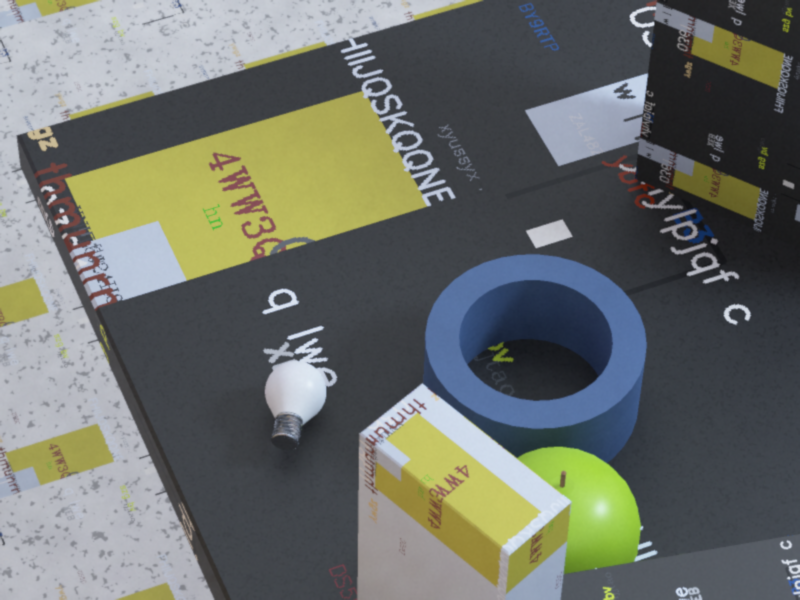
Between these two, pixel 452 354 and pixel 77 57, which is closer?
pixel 452 354

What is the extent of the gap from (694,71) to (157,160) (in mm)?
297

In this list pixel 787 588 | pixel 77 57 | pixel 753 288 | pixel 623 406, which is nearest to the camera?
pixel 787 588

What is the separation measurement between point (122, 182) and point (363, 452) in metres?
0.36

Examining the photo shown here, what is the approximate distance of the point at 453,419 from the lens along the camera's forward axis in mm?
1208

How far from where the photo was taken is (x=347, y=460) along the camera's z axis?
1411 mm

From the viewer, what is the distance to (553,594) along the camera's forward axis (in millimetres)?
1231

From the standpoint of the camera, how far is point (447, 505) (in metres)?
1.18

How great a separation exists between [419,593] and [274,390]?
0.627 ft

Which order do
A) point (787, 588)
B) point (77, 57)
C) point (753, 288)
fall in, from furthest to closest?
point (77, 57), point (753, 288), point (787, 588)

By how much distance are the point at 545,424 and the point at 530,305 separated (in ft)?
0.30

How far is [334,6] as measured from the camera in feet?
8.27

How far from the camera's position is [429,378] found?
139.9 centimetres

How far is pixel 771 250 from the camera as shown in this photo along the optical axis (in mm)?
1501

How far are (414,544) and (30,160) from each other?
412 mm

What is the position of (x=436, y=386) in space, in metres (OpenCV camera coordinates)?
(0.018, 0.042, 1.390)

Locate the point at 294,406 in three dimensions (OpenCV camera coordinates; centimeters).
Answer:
(-5.2, 5.3, 140.2)

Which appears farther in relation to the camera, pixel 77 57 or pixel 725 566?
pixel 77 57

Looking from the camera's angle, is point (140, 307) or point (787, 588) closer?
point (787, 588)

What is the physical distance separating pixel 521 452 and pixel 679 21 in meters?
0.23

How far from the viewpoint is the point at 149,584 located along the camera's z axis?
2.13 metres

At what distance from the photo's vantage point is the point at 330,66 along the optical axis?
1.58m

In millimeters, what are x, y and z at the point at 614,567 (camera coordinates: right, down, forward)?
(97, 121, 1283)
